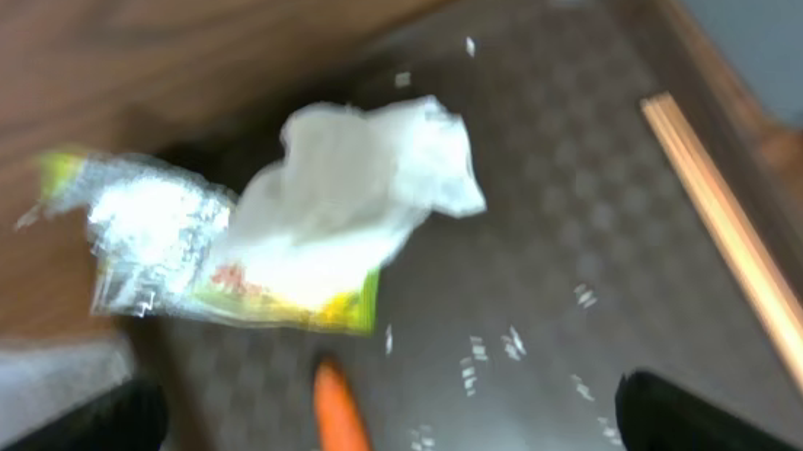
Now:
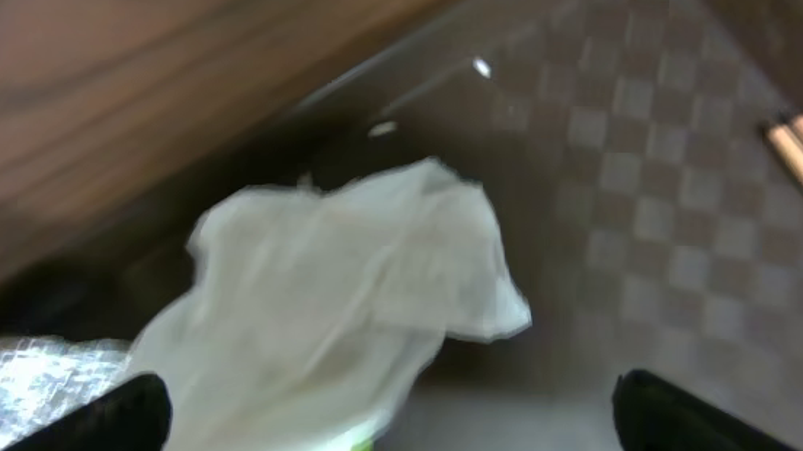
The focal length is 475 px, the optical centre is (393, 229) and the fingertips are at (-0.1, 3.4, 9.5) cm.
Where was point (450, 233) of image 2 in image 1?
[439, 145]
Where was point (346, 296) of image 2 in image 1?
[374, 175]
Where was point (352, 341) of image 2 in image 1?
[375, 203]
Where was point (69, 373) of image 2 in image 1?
[202, 203]
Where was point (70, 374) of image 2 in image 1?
[203, 204]
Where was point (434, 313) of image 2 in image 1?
[426, 197]
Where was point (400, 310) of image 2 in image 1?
[406, 193]
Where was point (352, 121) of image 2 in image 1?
[383, 69]
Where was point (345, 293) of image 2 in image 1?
[373, 173]
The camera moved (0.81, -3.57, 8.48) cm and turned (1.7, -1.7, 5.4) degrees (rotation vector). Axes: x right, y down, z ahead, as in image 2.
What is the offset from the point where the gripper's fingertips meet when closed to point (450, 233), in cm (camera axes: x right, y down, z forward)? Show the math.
Same point in image 1: (439, 145)
Lens distortion: small
Without the rotation = (439, 145) rotated by (-1.7, 1.7, -5.4) degrees = (446, 155)
Shift in y = 155 − 233 = -78 px
Pixels from centre = 155 − 229 = -74 px
Depth = (focal length × move down − pixels from centre × move ahead) / shift = (475 × (-3.57) − (-74) × 8.48) / (-78) = (-1695.75 − (-627.52)) / (-78) = -1068.23 / (-78) = 13.7 cm
Right of the camera = (x − centre x) × depth / focal length = (450 − 393) × 13.7 / 475 = 1.6 cm
Down from the camera = (y − centre y) × depth / focal length = (233 − 229) × 13.7 / 475 = 0.1 cm
Offset = (right, down, depth) − fingertips = (1.6, 0.1, 13.7) − (-0.1, 3.4, 9.5) = (1.7, -3.3, 4.2) cm
If I closed now, would that point be between the fingertips? no
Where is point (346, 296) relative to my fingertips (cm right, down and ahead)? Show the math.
Same point in image 1: (374, 175)
Lens distortion: small
Without the rotation = (374, 175) rotated by (-1.7, 1.7, -5.4) degrees = (384, 191)
Shift in y = 191 − 296 = -105 px
Pixels from centre = 191 − 229 = -38 px
Depth = (focal length × move down − pixels from centre × move ahead) / shift = (475 × (-3.57) − (-38) × 8.48) / (-105) = (-1695.75 − (-322.24)) / (-105) = -1373.51 / (-105) = 13.1 cm
Right of the camera = (x − centre x) × depth / focal length = (346 − 393) × 13.1 / 475 = -1.3 cm
Down from the camera = (y − centre y) × depth / focal length = (296 − 229) × 13.1 / 475 = 1.8 cm
Offset = (right, down, depth) − fingertips = (-1.3, 1.8, 13.1) − (-0.1, 3.4, 9.5) = (-1.2, -1.6, 3.6) cm
If I closed now, would that point be between the fingertips? no
